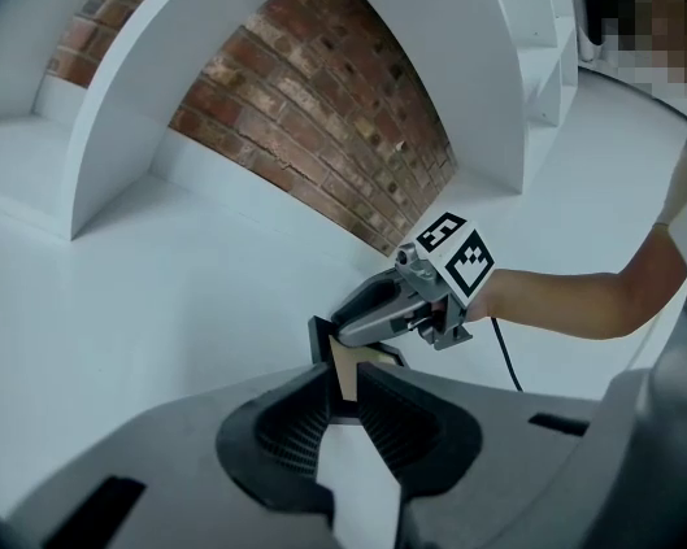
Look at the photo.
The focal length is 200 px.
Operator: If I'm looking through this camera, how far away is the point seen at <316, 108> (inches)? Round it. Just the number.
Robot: 14
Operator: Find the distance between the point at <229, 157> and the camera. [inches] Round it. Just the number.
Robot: 13
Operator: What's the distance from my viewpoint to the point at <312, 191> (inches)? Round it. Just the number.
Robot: 19
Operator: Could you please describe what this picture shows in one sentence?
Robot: A gripper in the foreground holds a dark-edged object over a white surface, while a person's hand works a second gripper that is touching the same object.
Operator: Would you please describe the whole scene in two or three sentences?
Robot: The view looks past a gripper's black fingers towards a white surface with white shelving or partitions behind it and red-brown brickwork showing through. A bare arm reaches in from the right, with its hand at another gripper that carries a white block with black-and-white square markers. Both grippers meet at a dark-edged object with a pale inner face near the middle of the picture.
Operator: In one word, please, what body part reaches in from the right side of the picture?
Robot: Arm
